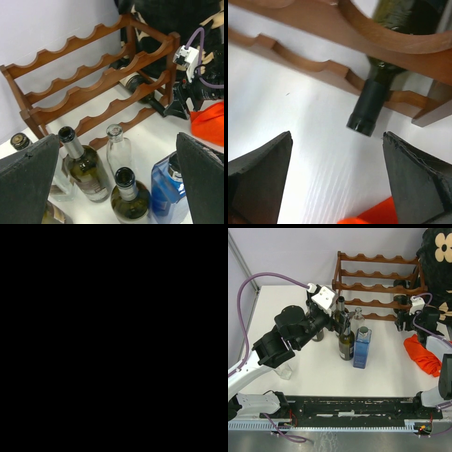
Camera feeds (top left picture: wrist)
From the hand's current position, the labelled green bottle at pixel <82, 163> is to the left.
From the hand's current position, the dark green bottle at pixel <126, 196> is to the right.
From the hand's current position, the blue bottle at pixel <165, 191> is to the right.
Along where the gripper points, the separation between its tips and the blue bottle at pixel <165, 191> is 1.7 centimeters.
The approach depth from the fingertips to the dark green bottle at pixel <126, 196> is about 1.6 centimeters.
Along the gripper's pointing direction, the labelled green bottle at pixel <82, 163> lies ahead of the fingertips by 9.4 centimeters.
